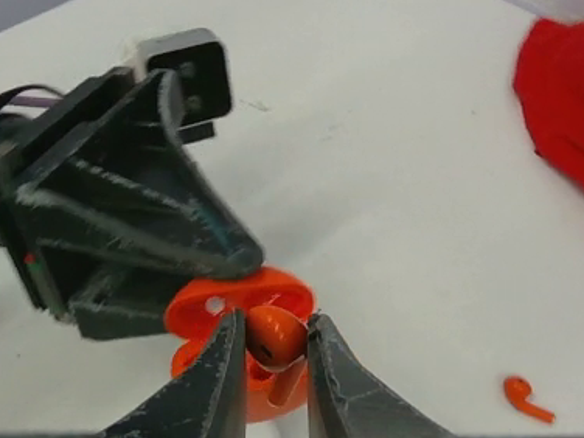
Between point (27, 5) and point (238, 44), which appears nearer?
point (238, 44)

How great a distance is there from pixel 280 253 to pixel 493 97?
230 mm

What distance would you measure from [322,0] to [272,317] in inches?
20.44

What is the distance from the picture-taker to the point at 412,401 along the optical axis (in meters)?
0.34

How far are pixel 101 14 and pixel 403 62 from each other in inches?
11.78

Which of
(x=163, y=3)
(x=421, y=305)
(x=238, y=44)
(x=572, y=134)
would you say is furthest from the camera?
(x=163, y=3)

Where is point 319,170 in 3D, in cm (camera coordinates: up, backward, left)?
(3.6, -45.5, -2.0)

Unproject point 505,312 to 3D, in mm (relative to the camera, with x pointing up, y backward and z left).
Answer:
(-58, -369, -131)

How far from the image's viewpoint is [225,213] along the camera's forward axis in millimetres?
199

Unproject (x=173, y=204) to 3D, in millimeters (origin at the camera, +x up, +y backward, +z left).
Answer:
(5, -203, 40)

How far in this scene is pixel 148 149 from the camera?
0.759 ft

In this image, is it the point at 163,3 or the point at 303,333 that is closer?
the point at 303,333

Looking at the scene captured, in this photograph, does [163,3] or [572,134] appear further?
[163,3]

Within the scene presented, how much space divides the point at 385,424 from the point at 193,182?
0.15m

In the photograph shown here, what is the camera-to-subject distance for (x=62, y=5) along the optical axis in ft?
2.04

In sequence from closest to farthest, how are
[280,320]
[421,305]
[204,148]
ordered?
[280,320] < [421,305] < [204,148]

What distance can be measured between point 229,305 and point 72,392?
20.7 cm

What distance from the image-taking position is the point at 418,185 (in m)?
0.44

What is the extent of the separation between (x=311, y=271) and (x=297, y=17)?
29.3 cm

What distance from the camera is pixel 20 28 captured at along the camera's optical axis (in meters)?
0.60

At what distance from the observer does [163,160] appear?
225 mm

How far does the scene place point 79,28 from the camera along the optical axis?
1.938 feet

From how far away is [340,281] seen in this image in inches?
15.33
